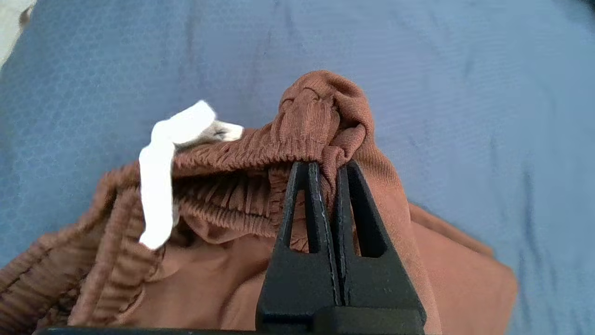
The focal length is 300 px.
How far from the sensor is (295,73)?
30.6 centimetres

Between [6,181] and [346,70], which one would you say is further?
[346,70]

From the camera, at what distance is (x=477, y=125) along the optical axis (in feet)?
1.25

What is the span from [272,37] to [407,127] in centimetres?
17.8

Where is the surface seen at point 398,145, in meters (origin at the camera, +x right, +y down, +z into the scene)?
(0.111, -0.030, 0.336)

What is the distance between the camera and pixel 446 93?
0.37 meters

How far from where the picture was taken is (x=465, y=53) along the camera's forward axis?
0.39 meters

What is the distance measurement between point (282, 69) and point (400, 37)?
16.2 centimetres

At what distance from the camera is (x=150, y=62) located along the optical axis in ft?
0.83

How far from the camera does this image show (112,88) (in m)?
0.24

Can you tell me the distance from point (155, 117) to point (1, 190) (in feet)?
0.37

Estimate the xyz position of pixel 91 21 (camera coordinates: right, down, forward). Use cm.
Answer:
(-16.9, -12.2, 24.3)

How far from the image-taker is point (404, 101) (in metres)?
0.35

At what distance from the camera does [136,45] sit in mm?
251

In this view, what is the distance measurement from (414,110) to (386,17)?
0.12 m

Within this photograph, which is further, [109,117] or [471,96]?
[471,96]

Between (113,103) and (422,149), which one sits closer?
(113,103)

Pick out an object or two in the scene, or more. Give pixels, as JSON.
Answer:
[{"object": "gathered waistband", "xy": [321, 139]}, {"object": "white drawstring", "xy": [160, 163]}]
